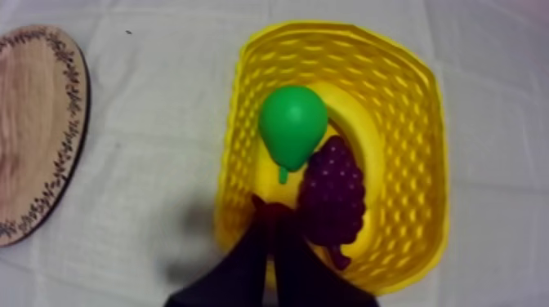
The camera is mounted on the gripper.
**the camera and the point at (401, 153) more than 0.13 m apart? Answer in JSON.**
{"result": true}

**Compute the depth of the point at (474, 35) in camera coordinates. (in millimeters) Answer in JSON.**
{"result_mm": 419}

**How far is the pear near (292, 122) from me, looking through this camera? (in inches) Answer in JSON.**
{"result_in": 10.8}

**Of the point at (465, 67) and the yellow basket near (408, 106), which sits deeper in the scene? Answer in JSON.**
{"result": "point at (465, 67)"}

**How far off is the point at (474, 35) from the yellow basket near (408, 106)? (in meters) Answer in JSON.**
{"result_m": 0.266}

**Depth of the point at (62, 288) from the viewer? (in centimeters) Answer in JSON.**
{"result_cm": 25.8}

